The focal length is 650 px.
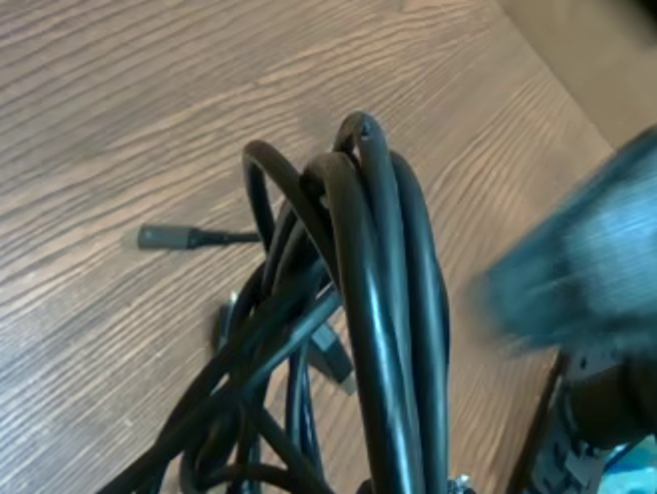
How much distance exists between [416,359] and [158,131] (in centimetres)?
40.4

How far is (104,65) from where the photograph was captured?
1.506 feet

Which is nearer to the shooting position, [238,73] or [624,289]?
[624,289]

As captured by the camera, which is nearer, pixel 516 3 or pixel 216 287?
pixel 216 287

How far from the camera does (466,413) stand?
0.488m

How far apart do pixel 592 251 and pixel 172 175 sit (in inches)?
14.88

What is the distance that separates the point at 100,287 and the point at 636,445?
0.388m

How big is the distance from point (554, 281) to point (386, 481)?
4.3cm

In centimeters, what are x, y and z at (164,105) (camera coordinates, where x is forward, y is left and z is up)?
(47.2, 11.0, 9.7)

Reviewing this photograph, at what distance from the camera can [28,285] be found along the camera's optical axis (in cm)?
35.9

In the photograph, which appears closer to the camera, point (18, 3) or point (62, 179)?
point (62, 179)

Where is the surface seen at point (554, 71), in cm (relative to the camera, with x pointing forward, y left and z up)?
(93.3, -33.4, 26.0)

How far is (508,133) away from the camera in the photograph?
2.465ft

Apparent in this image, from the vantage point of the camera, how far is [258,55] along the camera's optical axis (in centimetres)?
55.8

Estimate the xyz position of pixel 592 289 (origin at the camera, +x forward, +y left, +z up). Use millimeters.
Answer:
(97, -41, -7)

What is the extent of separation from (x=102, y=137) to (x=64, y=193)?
5.1 centimetres

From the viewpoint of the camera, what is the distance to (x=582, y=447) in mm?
494

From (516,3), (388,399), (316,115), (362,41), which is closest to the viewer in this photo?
(388,399)

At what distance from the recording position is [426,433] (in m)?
0.082

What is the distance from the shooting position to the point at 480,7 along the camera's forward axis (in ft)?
2.870

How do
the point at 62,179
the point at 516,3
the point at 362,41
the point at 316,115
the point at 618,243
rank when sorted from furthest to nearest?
the point at 516,3 → the point at 362,41 → the point at 316,115 → the point at 62,179 → the point at 618,243

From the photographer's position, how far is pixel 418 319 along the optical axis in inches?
3.28

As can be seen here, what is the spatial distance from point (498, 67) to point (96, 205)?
22.94 inches
